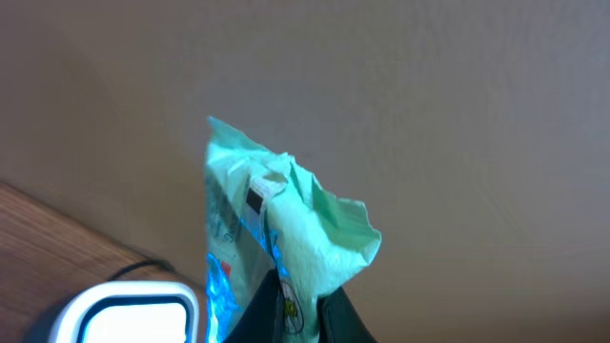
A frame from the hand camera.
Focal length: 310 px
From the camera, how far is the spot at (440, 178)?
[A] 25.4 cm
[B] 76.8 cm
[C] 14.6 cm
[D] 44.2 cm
A
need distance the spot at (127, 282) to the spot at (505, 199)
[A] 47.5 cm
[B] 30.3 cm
B
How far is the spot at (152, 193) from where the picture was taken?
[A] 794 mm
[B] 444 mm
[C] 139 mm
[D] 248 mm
D
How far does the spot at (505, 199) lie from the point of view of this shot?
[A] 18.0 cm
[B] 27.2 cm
B
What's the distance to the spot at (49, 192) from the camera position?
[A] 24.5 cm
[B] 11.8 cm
A
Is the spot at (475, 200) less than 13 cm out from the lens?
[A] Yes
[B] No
B
